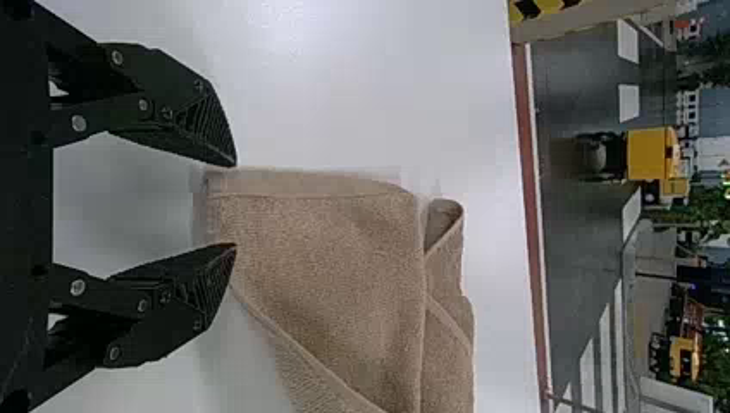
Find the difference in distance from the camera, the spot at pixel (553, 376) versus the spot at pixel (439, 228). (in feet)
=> 9.5
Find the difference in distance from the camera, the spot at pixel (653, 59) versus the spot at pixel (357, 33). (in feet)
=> 25.3
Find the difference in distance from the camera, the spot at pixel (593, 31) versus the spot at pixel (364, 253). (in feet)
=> 12.8
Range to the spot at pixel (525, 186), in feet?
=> 9.0
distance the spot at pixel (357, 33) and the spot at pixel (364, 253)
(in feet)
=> 0.6
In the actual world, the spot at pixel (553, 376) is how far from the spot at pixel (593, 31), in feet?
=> 12.3
